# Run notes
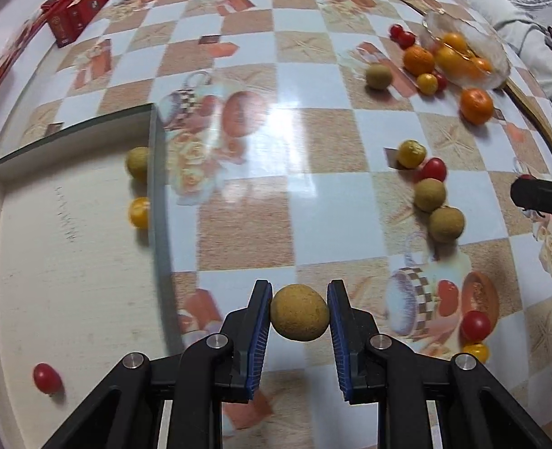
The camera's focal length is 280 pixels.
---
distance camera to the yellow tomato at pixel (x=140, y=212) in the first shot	168 millimeters.
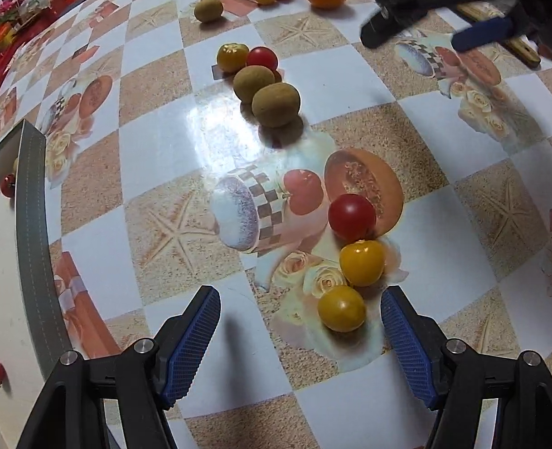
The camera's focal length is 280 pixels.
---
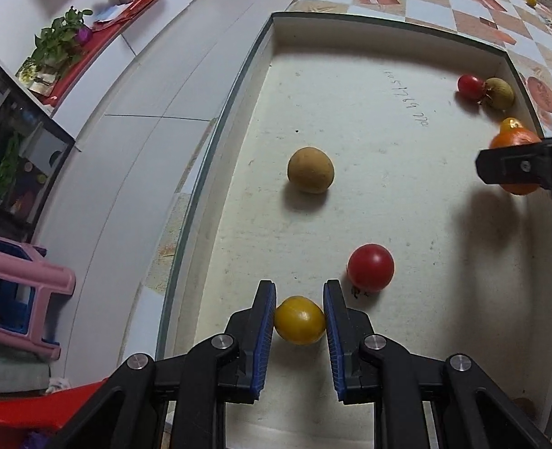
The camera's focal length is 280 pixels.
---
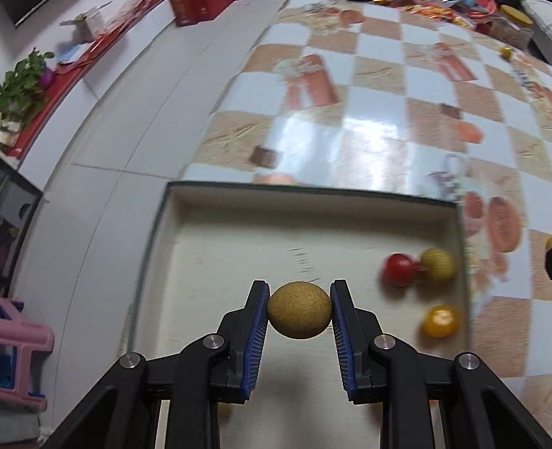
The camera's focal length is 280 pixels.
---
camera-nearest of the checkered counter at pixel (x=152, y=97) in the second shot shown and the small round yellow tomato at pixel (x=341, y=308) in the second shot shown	The small round yellow tomato.
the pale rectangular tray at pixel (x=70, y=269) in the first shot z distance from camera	170 millimeters.
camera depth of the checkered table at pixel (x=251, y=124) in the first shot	219 millimeters.
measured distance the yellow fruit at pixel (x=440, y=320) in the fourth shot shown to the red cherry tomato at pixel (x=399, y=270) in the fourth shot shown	44 millimeters.
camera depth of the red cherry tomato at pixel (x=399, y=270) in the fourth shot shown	164 millimeters.
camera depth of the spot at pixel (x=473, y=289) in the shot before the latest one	125 millimeters.
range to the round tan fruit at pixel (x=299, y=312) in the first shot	103 millimeters.
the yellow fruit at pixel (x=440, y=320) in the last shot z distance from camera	147 millimeters.
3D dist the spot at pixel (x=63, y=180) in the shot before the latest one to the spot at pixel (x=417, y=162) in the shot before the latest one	1437 millimeters.
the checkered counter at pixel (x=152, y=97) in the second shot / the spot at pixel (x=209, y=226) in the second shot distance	121 millimeters.
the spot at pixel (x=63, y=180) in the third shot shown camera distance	1045 millimeters.
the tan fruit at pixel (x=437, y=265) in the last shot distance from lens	157 millimeters.
